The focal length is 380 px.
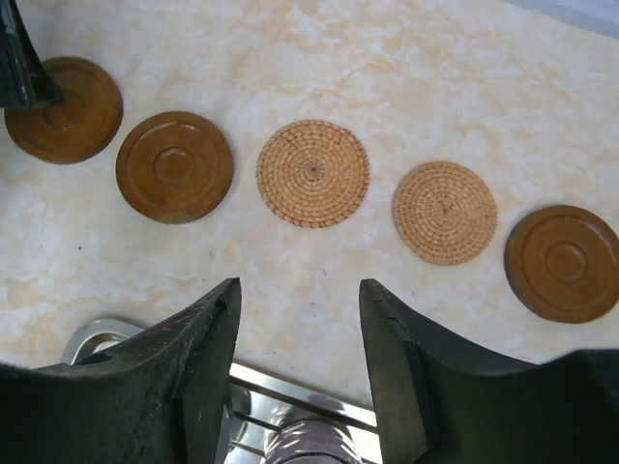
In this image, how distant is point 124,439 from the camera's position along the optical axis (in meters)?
0.058

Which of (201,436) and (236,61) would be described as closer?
(201,436)

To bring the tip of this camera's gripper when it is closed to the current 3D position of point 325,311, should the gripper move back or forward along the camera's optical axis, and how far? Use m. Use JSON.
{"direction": "forward", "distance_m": 0.195}

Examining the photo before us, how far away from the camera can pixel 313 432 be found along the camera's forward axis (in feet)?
0.951

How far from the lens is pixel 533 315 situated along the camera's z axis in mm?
346

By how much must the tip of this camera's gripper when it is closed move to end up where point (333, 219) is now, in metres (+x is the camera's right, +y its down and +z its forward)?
(0.026, -0.034, 0.206)

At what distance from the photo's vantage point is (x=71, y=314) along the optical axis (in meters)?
0.341

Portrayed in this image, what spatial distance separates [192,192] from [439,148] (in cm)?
24.2

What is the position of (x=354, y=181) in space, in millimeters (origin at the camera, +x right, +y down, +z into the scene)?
(43, -51, 360)

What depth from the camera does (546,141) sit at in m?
0.374

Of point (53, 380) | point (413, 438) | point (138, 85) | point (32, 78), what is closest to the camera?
point (53, 380)

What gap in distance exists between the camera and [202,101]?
0.377m

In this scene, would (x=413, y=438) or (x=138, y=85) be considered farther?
(x=138, y=85)

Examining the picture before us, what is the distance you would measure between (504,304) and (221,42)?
1.244ft

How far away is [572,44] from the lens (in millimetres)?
393

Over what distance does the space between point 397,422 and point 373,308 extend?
0.035 m

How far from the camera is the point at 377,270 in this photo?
0.351 m

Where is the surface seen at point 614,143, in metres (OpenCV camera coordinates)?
(0.305, -0.092, 0.375)

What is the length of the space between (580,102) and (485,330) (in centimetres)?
25.3

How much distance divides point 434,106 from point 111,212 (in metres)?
0.332

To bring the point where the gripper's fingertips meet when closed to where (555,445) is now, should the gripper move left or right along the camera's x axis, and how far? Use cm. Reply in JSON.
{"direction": "right", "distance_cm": 3.0}

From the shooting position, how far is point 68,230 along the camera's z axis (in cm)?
35.4

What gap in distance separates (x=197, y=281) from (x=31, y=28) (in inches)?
12.57

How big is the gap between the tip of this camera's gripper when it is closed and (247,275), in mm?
208

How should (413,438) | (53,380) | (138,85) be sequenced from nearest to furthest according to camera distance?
1. (53,380)
2. (413,438)
3. (138,85)

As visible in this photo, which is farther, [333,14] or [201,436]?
[333,14]

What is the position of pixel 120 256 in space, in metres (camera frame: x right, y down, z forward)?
(-0.175, 0.020, 0.350)
